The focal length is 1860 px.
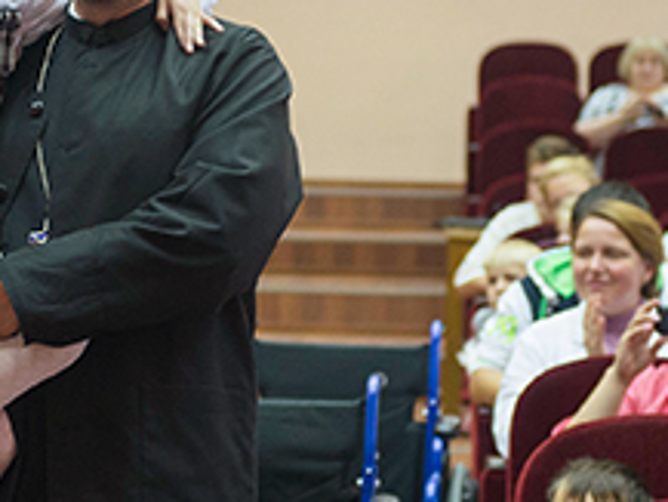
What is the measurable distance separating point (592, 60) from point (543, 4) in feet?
3.66

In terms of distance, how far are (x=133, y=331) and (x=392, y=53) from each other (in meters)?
9.32

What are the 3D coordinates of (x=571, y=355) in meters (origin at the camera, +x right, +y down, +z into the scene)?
(0.48, 0.22, 3.84)

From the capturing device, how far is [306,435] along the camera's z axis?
3.57m

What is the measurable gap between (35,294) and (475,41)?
9.48 meters

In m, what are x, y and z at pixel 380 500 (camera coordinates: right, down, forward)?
(0.08, 0.44, 3.30)

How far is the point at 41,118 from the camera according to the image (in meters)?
1.75

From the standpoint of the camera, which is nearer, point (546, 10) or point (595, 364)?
point (595, 364)

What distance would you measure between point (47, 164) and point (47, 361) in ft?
0.67

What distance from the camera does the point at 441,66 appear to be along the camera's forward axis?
1091 centimetres

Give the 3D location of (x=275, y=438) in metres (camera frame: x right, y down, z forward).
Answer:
(-0.11, 0.36, 3.57)

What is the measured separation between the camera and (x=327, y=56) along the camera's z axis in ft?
35.8

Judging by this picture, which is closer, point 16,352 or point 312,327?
point 16,352

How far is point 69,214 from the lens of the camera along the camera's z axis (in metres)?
1.70

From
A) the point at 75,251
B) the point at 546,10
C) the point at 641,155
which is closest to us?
the point at 75,251

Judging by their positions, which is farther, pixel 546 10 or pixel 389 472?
pixel 546 10

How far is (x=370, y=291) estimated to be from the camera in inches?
357

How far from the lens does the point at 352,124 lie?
10.9 metres

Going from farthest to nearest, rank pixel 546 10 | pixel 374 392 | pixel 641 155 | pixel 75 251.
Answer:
pixel 546 10 > pixel 641 155 > pixel 374 392 > pixel 75 251

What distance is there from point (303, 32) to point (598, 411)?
777cm

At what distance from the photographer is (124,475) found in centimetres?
165

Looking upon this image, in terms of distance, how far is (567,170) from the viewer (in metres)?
5.67

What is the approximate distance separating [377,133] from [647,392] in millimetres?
7553
